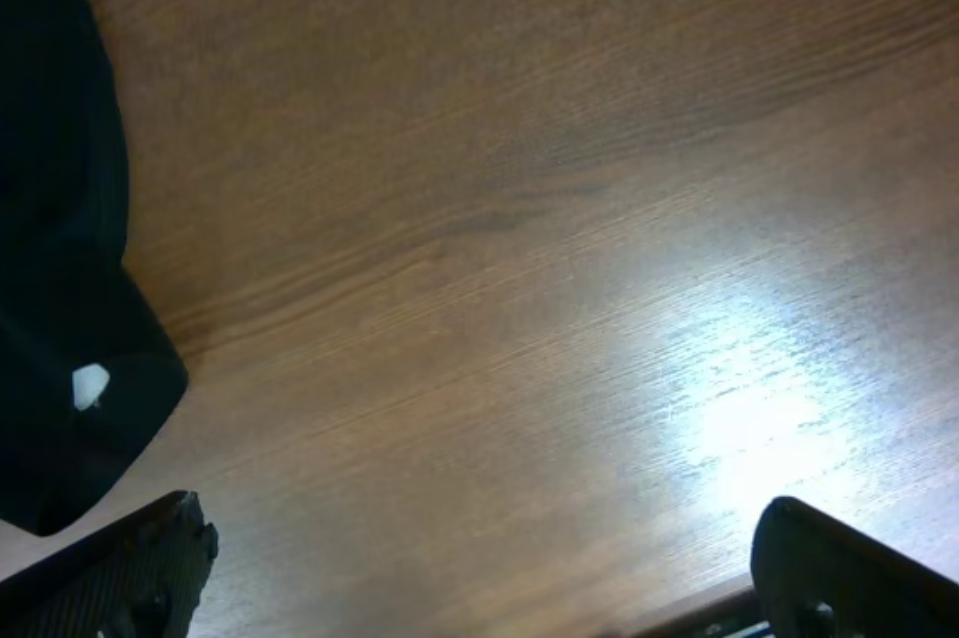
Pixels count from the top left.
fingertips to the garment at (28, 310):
32.5 centimeters
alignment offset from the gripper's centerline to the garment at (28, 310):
24.3 centimeters to the left and 5.8 centimeters down
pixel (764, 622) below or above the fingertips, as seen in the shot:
below
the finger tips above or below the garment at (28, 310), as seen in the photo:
below
